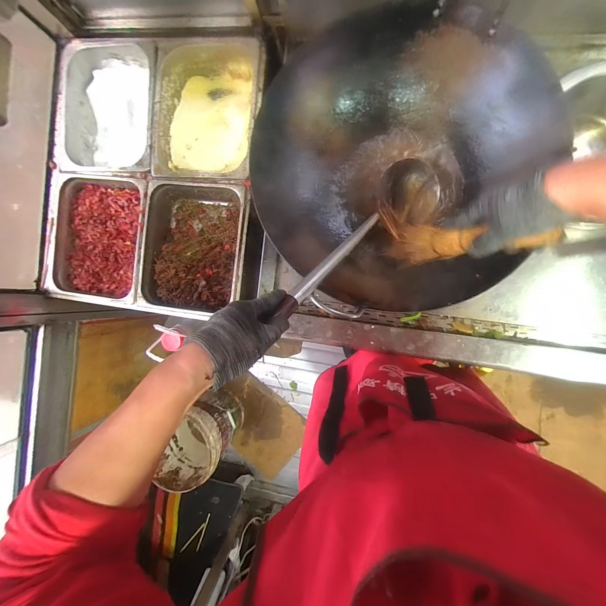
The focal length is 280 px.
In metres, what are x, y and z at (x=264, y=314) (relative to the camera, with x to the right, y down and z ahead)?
(-0.043, 0.014, 0.324)

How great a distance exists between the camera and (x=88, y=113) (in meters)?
0.786

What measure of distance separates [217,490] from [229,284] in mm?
1076

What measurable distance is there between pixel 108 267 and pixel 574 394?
5.785 feet

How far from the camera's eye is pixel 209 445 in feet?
3.470

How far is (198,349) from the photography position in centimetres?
27.1

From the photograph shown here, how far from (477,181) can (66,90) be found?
3.365 ft

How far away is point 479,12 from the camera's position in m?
0.435

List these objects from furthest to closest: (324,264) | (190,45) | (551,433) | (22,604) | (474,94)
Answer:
1. (551,433)
2. (190,45)
3. (474,94)
4. (324,264)
5. (22,604)

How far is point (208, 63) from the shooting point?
2.375ft

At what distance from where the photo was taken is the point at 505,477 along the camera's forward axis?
0.204 metres

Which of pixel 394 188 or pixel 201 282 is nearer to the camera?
pixel 394 188

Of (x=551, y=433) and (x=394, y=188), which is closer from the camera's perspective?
(x=394, y=188)

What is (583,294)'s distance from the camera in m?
0.603

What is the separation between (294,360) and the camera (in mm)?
1388

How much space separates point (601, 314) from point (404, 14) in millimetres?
693

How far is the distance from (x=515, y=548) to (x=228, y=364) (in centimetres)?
22.8

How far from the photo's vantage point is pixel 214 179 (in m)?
0.680

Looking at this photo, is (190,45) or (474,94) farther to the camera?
(190,45)

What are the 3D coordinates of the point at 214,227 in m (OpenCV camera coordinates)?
(-0.240, -0.205, 0.773)

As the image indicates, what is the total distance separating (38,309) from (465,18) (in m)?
1.222

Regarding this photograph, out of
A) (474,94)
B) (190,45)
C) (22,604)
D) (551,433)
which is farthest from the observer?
(551,433)

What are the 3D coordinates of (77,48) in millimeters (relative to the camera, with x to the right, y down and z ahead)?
(-573, -647, 720)
